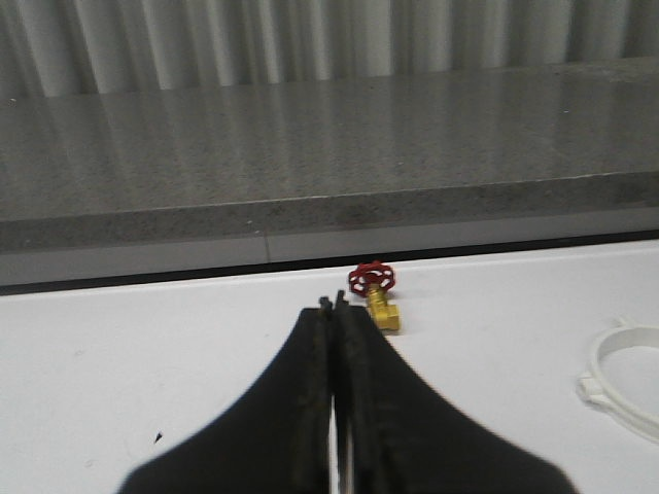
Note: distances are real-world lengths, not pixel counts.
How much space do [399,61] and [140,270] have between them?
2.453 feet

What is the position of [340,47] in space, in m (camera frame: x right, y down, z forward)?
(0.021, -0.379, 1.090)

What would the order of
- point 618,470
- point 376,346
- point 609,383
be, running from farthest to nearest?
point 609,383, point 618,470, point 376,346

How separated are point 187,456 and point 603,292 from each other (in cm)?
56.3

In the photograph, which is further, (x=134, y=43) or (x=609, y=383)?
(x=134, y=43)

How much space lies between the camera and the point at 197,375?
0.461m

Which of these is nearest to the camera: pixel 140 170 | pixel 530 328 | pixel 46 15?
pixel 530 328

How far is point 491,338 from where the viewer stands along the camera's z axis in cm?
48.2

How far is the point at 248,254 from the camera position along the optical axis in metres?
0.605

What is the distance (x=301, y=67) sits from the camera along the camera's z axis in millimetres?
1115

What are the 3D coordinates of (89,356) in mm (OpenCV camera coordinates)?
(-234, 128, 493)

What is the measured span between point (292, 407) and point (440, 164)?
580 mm

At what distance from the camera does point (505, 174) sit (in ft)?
1.927

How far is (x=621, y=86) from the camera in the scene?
0.944m

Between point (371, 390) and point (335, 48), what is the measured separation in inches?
42.49

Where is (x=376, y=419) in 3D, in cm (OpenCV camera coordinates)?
(0.7, 2.8, 7.2)

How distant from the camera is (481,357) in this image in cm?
46.0

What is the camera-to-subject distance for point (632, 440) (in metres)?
0.374

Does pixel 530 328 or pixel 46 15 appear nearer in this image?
pixel 530 328

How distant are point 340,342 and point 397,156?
56.9 centimetres

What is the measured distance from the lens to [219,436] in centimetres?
6.8

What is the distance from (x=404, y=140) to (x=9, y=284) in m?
0.535

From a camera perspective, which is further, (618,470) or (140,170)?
(140,170)
